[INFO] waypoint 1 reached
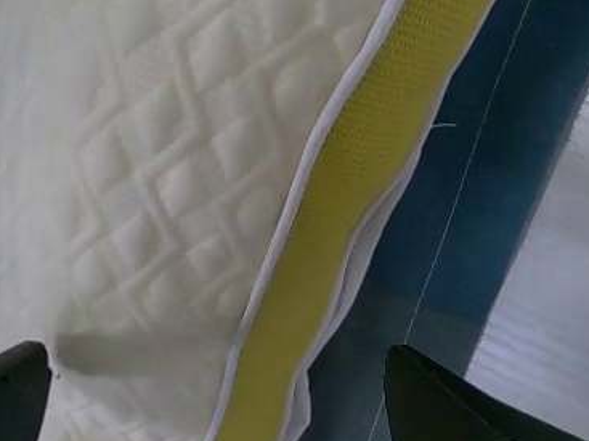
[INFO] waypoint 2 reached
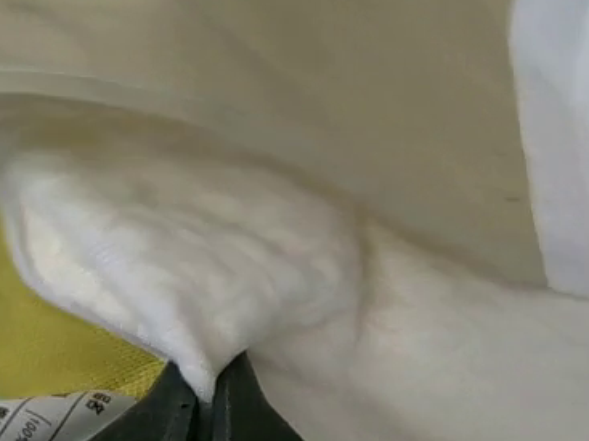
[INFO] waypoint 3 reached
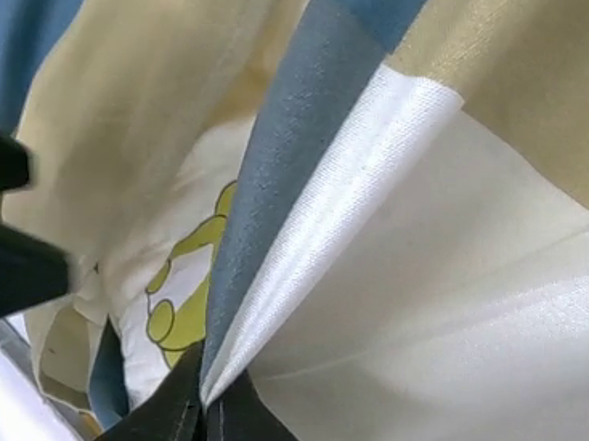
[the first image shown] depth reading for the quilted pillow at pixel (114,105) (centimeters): 12.6
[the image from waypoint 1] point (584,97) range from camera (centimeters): 17.1
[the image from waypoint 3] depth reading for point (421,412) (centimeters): 17.5
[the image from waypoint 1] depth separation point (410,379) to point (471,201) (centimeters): 6.5
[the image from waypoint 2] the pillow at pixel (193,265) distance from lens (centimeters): 12.7
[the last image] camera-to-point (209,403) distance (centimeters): 10.1
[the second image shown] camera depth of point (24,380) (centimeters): 12.9
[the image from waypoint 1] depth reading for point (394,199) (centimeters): 16.4
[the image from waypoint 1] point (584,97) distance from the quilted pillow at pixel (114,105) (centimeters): 11.9
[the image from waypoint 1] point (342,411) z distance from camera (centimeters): 23.3
